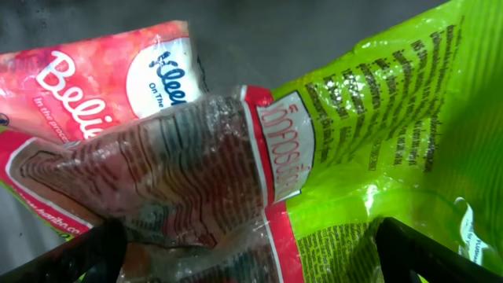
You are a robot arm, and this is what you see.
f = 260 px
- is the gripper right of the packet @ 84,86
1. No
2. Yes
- 2.
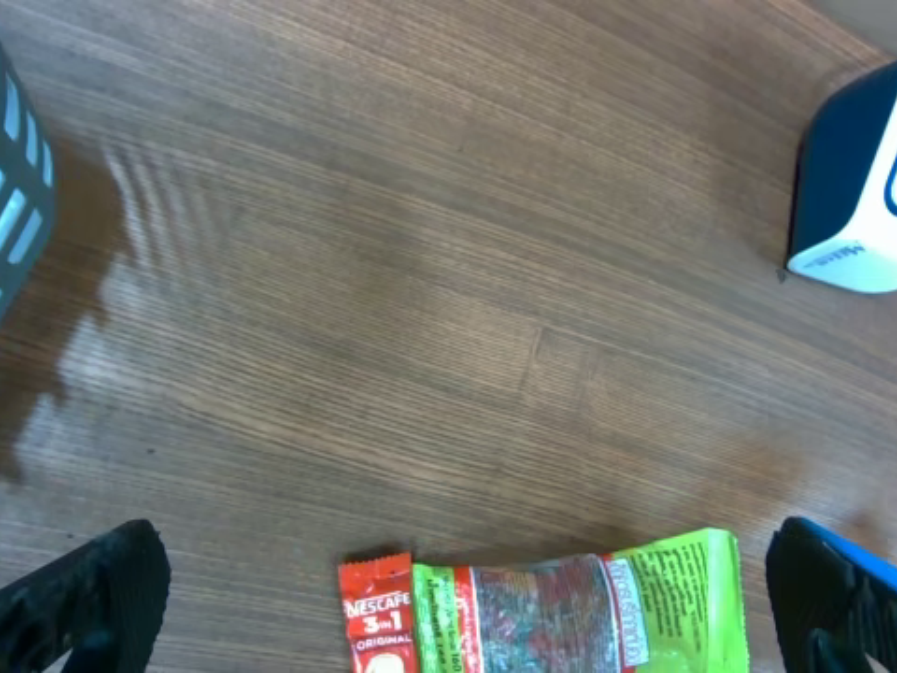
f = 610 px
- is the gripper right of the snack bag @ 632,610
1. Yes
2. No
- 2.
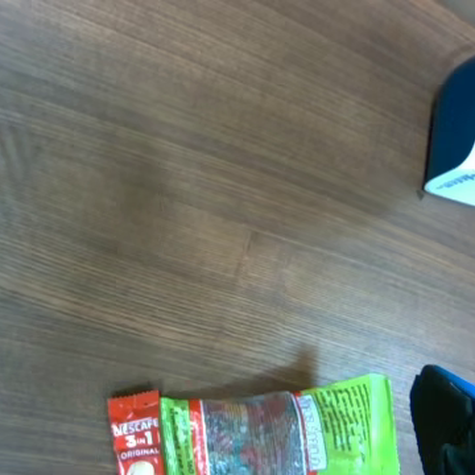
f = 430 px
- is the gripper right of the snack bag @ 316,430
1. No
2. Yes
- 1.
